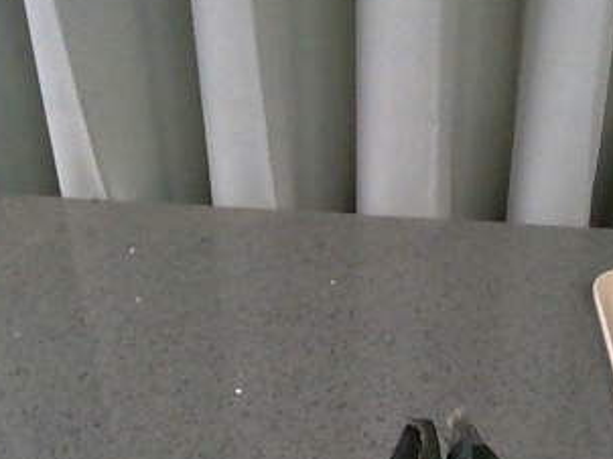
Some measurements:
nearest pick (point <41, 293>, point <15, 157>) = point <41, 293>
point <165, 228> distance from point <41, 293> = 0.13 m
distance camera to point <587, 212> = 0.69 m
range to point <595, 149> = 0.66 m
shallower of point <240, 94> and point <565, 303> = point <565, 303>
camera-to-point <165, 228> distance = 0.70 m
